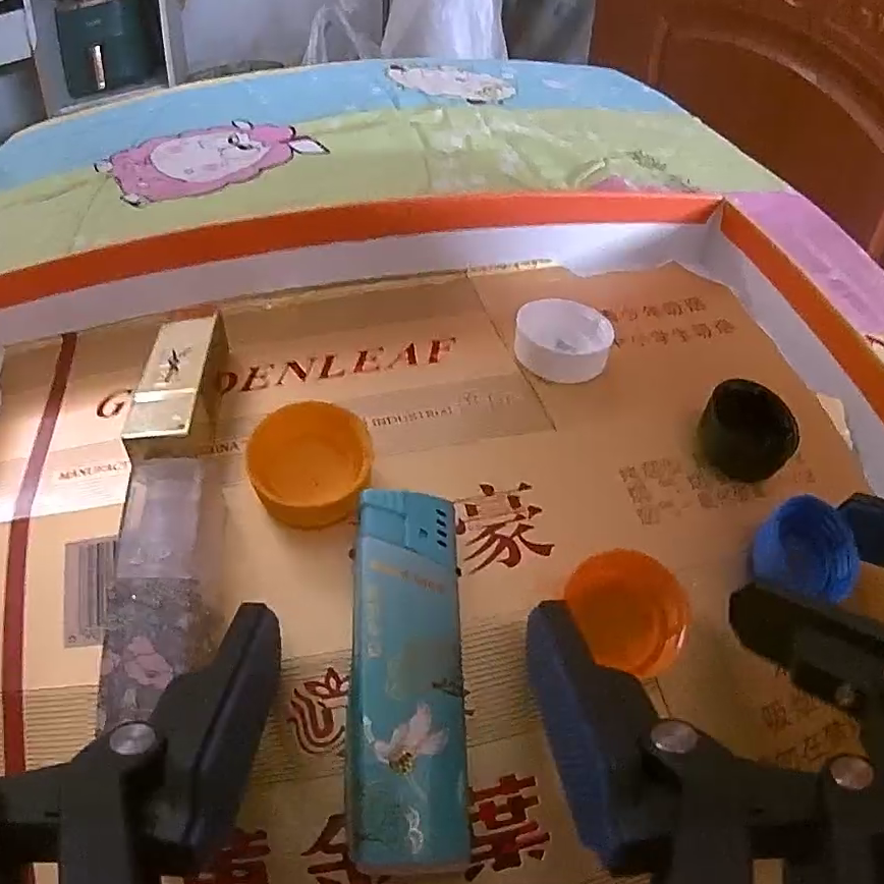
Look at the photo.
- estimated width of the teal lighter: 2.2 cm
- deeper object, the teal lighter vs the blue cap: The blue cap
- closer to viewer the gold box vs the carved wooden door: The gold box
